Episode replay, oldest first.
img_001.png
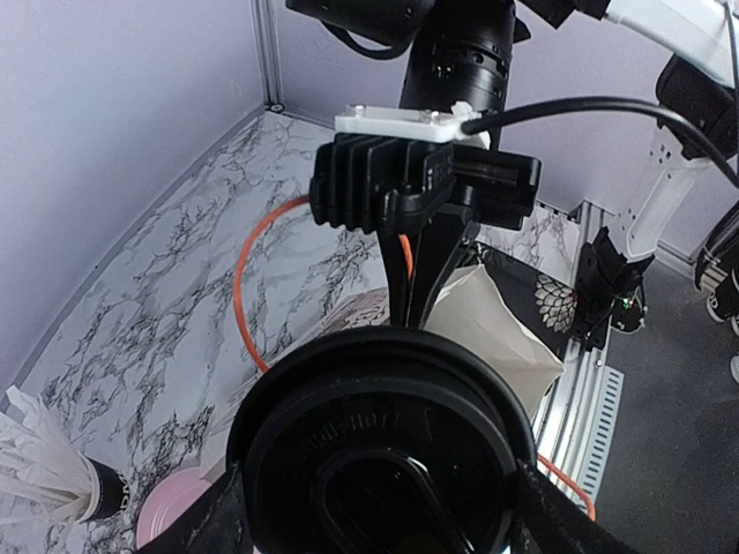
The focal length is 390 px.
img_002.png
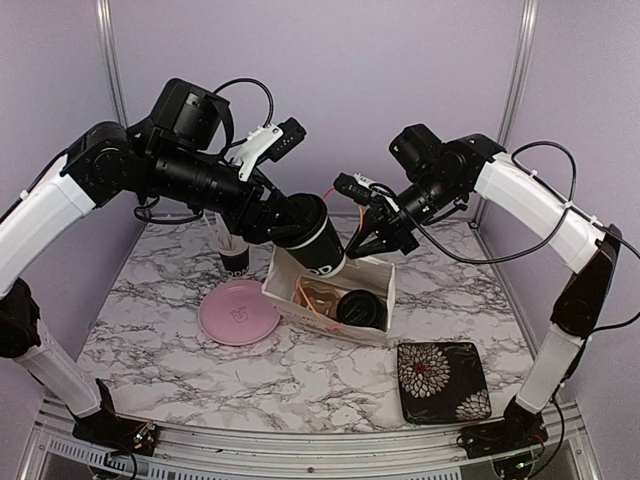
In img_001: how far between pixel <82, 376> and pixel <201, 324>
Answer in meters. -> Between pixel <82, 376> and pixel <201, 324>, the distance is 0.214 m.
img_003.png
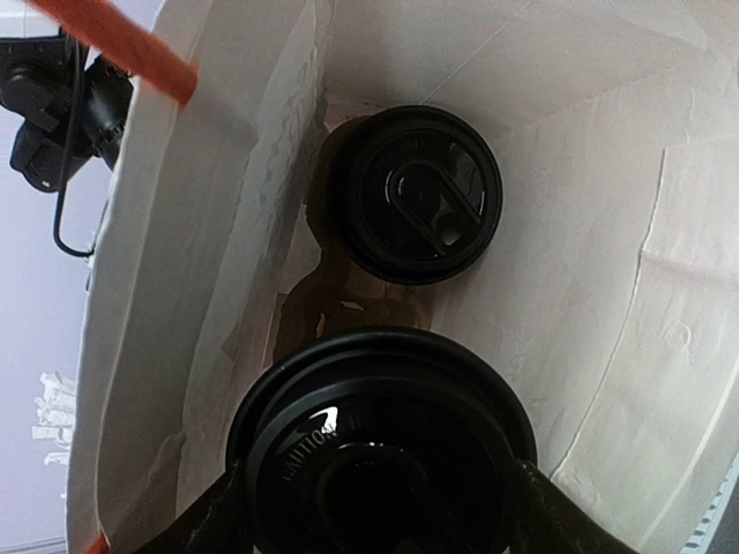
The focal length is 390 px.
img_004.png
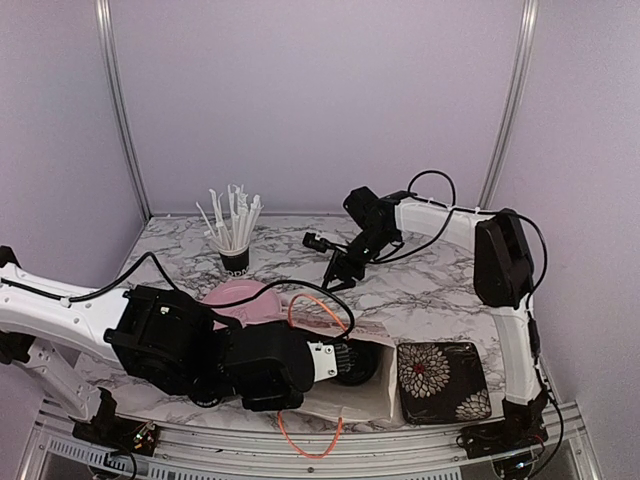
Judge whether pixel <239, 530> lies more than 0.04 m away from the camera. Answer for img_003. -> Yes
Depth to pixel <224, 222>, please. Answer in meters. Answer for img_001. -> Pixel <224, 222> sits 0.615 m from the camera.
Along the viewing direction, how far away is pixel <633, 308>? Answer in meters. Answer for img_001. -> Pixel <633, 308> lies at roughly 0.565 m from the camera.
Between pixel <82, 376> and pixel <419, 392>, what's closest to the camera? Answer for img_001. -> From the camera's viewpoint, the closer of pixel <82, 376> and pixel <419, 392> is pixel <419, 392>.
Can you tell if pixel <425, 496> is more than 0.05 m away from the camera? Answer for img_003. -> Yes
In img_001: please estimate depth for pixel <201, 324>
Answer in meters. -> The z-distance from the camera to pixel <201, 324> is 0.517 m.
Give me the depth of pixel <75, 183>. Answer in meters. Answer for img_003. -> Along the camera's viewing axis, pixel <75, 183> is 0.325 m out.
